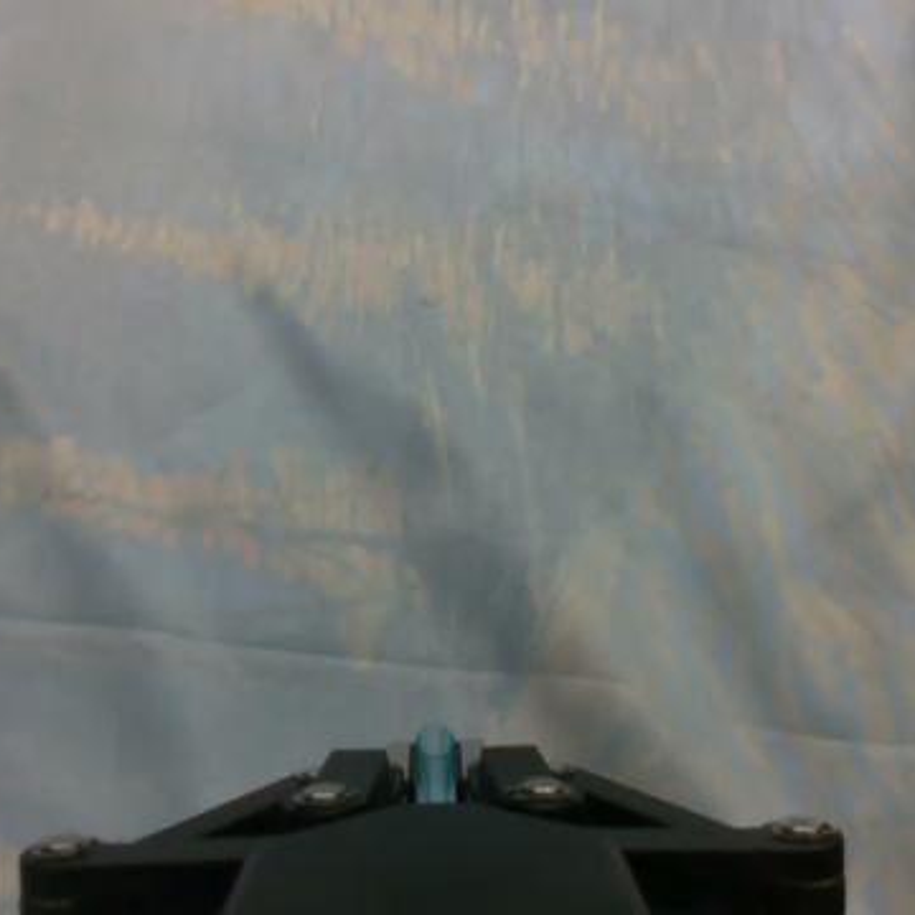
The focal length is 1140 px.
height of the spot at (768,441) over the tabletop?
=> 0.0 cm
